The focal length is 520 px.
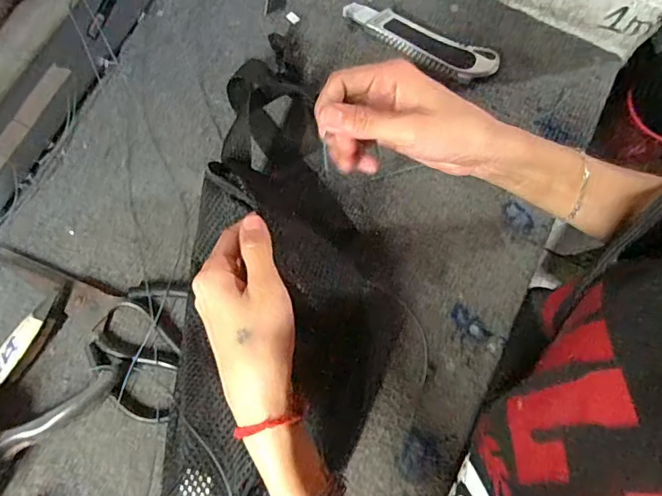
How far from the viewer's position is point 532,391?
27.4 centimetres

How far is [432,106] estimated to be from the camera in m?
0.310

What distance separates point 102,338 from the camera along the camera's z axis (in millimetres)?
398

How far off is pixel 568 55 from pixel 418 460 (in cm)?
37.6

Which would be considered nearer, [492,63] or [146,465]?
[146,465]

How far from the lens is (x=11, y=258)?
0.410 m

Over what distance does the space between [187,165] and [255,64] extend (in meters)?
0.105

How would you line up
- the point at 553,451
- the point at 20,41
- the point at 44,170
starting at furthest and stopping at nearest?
1. the point at 44,170
2. the point at 20,41
3. the point at 553,451

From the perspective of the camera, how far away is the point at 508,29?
0.482m

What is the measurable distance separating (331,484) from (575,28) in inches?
17.15

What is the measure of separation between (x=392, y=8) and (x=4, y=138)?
1.141 feet

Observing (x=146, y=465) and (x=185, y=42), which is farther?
(x=185, y=42)

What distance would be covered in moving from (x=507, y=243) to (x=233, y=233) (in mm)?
233

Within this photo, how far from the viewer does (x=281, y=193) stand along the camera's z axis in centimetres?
41.8

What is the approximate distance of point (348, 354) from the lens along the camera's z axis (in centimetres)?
40.9

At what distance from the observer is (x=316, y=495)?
270 millimetres

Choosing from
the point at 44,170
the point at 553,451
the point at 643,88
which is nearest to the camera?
the point at 553,451

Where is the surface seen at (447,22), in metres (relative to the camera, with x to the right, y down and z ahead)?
(0.110, -0.215, 0.486)

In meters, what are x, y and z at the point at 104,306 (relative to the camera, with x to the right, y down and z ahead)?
(-0.177, 0.045, 0.400)

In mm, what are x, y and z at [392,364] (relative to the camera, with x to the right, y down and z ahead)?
(46, 88, 412)

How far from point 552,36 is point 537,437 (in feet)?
1.237

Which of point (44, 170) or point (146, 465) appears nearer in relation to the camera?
point (146, 465)

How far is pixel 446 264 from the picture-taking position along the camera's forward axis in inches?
17.03
